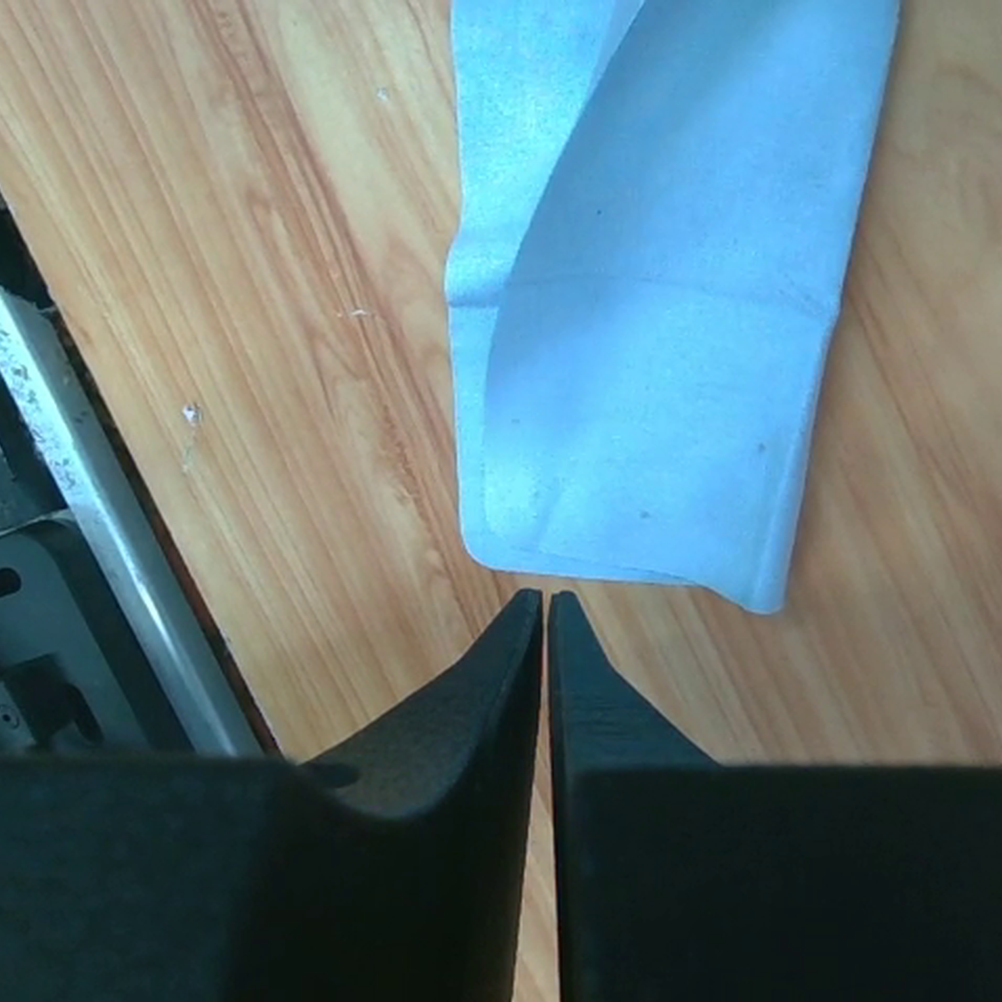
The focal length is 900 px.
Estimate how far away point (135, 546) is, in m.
0.21
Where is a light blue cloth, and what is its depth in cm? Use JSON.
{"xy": [663, 116], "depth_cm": 15.2}
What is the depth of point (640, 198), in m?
0.16
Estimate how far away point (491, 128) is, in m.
0.16
